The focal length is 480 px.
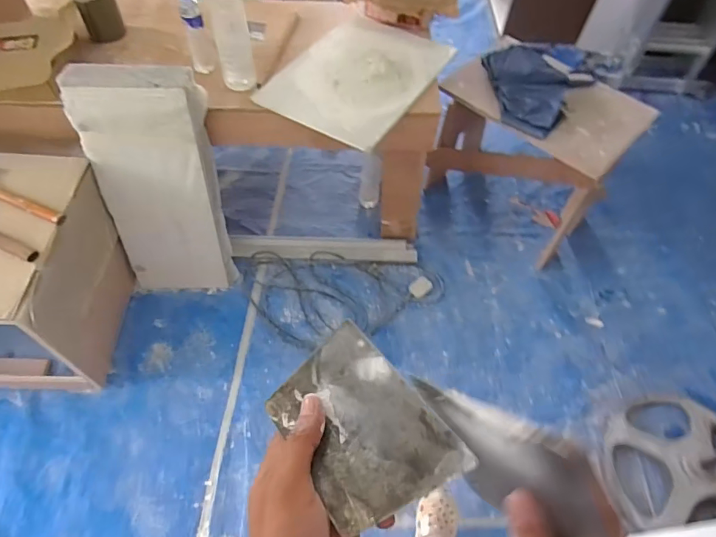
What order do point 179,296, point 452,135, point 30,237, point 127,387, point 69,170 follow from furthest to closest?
1. point 452,135
2. point 179,296
3. point 127,387
4. point 69,170
5. point 30,237

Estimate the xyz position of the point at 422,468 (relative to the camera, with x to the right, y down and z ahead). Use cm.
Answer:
(4.2, 12.8, 30.6)

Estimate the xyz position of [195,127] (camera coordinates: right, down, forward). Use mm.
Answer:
(-456, -396, 1334)

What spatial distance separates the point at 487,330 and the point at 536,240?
0.467m

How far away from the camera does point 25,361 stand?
4.959ft

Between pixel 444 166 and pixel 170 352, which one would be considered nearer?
pixel 170 352

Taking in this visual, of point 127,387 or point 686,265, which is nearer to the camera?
point 127,387

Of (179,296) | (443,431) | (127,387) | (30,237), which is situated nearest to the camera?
(443,431)

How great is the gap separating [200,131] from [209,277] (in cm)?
54.4

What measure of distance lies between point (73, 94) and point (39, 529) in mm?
1152

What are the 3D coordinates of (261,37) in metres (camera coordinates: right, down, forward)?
(-0.315, -0.750, 1.548)

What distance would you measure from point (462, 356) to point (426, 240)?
1.598 ft

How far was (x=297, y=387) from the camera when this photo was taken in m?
0.365

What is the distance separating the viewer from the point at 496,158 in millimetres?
2033

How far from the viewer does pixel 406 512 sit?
1.388 meters

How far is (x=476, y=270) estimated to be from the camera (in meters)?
1.811

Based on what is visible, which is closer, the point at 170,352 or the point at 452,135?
the point at 170,352

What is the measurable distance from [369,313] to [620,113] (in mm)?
1031

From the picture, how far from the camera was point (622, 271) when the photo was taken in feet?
6.068

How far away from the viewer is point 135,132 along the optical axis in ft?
4.276

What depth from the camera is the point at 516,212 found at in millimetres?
1958

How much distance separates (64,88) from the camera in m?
1.237

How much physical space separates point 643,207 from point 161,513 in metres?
2.227
